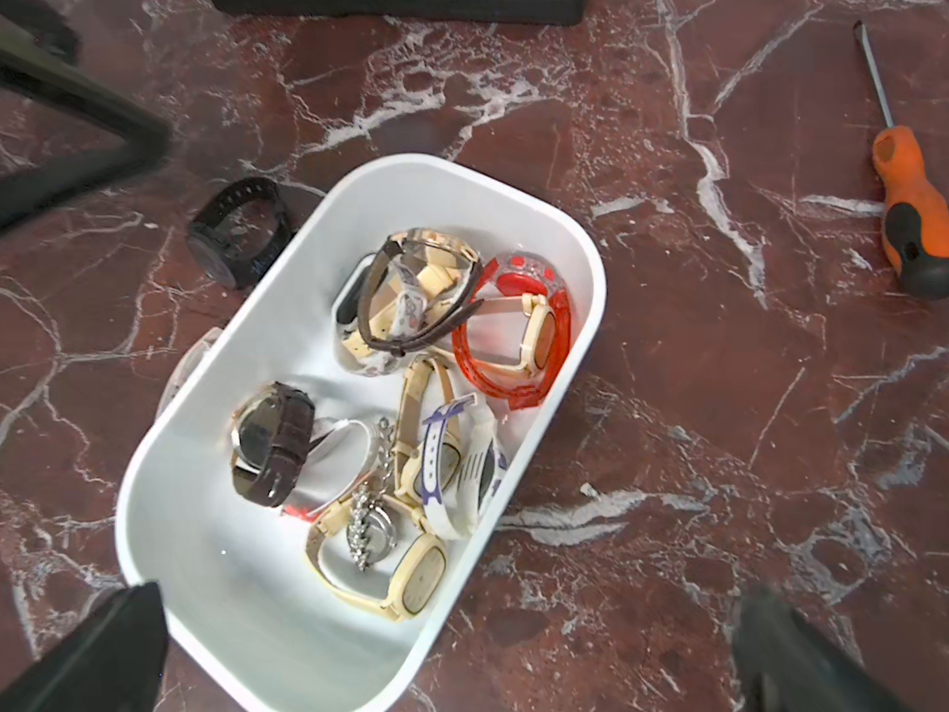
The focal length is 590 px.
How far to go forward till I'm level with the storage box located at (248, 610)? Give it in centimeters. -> 13.1
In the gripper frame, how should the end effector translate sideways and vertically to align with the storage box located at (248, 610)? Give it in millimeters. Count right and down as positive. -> (-96, 181)
